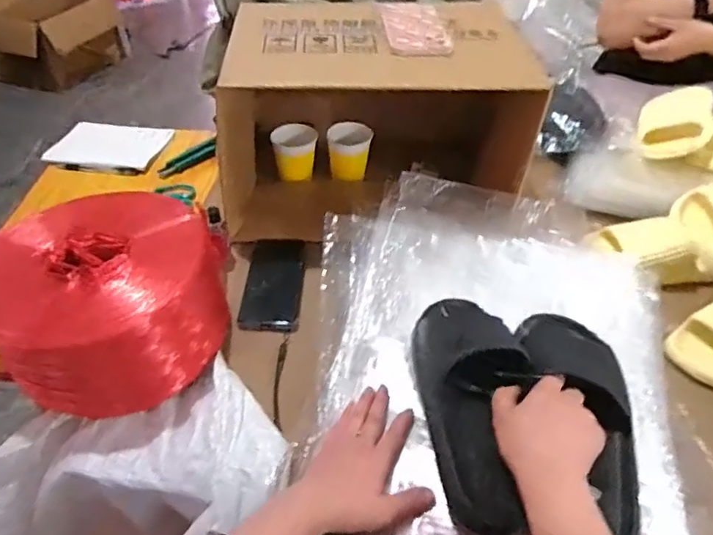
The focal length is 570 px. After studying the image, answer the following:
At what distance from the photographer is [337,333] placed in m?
0.67

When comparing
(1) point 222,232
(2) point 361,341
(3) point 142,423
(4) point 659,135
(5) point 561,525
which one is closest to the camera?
(5) point 561,525

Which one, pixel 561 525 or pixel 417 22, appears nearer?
pixel 561 525

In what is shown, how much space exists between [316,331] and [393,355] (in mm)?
94

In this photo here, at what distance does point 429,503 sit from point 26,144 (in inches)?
101.63

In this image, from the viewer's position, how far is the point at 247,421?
0.59 m

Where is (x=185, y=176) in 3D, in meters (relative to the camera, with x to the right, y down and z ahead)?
(-0.306, -0.162, 0.996)

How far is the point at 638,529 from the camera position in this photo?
20.69 inches

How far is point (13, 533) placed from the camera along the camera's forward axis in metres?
0.60

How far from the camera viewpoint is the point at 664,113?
1012mm

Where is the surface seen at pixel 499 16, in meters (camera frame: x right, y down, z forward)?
(0.202, -0.358, 0.829)

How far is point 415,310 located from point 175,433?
0.31 meters

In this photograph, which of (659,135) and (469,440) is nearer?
(469,440)

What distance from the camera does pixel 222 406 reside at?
0.60 metres

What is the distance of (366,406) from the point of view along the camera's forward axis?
61.2cm

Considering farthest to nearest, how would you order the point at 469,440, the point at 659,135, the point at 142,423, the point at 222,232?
the point at 659,135
the point at 222,232
the point at 142,423
the point at 469,440

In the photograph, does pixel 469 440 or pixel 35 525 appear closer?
pixel 469 440

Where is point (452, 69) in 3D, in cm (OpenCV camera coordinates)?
(12.0, -25.0, 73.0)

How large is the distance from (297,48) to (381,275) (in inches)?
12.54

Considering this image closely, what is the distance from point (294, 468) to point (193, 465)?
103 millimetres

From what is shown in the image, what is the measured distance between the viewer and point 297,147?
35.95 inches

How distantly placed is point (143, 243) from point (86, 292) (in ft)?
0.29

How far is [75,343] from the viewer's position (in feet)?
1.85
